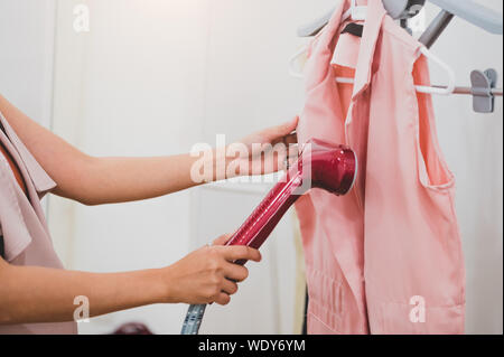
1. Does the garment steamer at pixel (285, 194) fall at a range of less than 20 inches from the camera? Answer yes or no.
No
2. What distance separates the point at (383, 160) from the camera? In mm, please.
995 millimetres
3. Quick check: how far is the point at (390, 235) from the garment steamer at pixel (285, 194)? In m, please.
0.166 metres
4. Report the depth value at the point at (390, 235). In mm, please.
995 millimetres
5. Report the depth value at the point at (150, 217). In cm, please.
132.4 centimetres
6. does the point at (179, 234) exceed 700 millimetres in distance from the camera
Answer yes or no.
Yes
